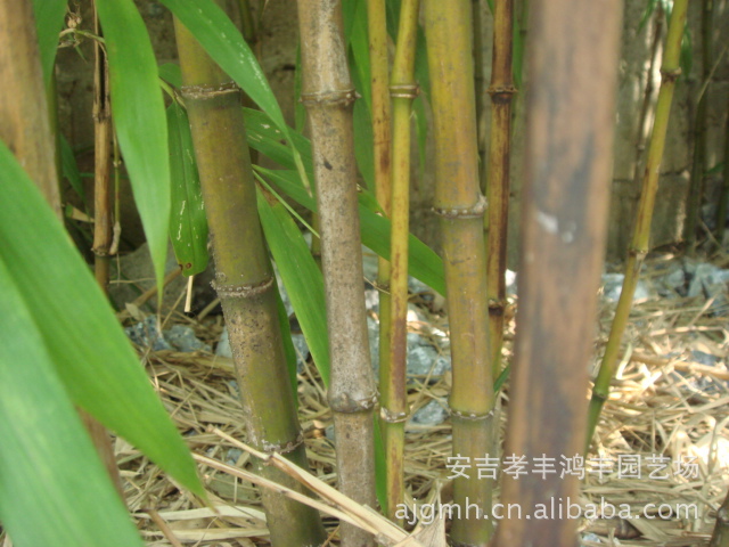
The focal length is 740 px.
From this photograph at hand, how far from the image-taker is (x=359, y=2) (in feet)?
1.92

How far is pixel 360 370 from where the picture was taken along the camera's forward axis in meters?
0.49

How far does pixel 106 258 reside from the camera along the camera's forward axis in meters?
0.74

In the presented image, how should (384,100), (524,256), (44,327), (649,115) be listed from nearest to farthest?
1. (524,256)
2. (44,327)
3. (384,100)
4. (649,115)

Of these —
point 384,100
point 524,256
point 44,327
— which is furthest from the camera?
point 384,100

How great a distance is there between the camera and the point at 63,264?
1.06ft

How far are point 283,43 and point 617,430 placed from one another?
0.91m

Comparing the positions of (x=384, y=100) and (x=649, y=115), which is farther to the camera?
(x=649, y=115)

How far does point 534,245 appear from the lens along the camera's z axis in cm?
26

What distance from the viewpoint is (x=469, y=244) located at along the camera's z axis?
1.67 ft

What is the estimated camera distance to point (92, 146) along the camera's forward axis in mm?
1324

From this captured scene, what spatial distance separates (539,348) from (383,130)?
0.29 meters

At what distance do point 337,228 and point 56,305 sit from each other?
18 cm

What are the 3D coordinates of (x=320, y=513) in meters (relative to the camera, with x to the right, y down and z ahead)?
(-0.04, 0.23, 0.72)

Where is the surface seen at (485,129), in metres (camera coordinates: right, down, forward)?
(0.24, -0.28, 1.44)

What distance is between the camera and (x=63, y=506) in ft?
0.93

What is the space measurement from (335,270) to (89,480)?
0.21 metres

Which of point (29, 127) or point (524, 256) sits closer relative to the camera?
point (524, 256)

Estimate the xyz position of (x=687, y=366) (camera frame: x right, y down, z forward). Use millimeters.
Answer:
(500, 144, 1150)

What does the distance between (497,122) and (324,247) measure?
0.83 feet

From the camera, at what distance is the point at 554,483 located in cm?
29

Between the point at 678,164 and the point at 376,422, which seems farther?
the point at 678,164

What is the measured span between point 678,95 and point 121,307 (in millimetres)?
1330
